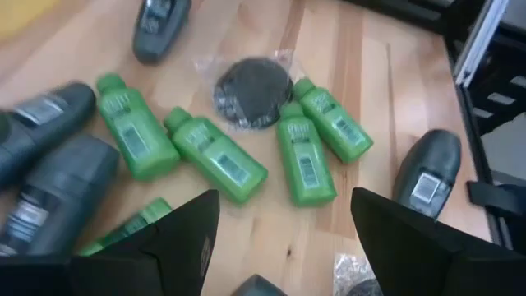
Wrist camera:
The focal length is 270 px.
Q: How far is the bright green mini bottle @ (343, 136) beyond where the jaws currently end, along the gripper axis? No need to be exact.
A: Estimated 15cm.
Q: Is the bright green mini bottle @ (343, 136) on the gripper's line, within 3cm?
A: No.
